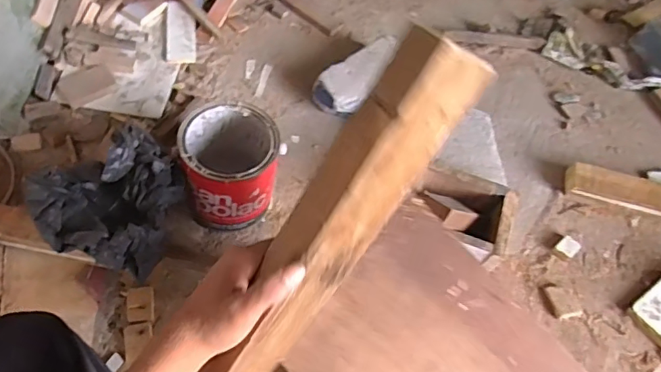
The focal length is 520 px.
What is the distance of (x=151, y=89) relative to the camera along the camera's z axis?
0.977 m

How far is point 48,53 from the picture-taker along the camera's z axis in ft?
3.106

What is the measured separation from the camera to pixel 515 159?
1038 millimetres

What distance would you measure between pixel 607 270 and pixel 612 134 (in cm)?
31.4

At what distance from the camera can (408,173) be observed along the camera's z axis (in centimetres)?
38.1

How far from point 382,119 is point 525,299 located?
2.086 ft

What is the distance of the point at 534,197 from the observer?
0.992 metres

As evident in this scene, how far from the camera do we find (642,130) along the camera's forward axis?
1135 mm

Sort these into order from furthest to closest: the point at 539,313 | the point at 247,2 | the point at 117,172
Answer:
the point at 247,2 → the point at 539,313 → the point at 117,172

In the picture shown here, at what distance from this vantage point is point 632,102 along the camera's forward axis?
1.168 m

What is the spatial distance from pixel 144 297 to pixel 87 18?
61.8cm

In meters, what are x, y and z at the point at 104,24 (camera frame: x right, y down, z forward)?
(-0.477, -0.338, 1.040)

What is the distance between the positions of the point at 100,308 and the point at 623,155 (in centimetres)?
99.8

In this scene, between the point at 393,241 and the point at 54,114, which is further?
the point at 54,114

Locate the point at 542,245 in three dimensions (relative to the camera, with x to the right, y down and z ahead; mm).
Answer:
(354, 105, 941)

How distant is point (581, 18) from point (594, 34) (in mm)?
52

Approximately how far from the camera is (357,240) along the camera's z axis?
0.401 meters

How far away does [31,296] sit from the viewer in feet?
2.360

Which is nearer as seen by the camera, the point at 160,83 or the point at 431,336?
the point at 431,336

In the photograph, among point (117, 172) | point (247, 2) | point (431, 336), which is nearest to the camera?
point (431, 336)

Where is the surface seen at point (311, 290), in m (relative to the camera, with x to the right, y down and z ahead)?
(-0.017, 0.083, 0.408)

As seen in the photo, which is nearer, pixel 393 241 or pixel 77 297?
pixel 393 241

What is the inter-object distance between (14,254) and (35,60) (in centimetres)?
39.1
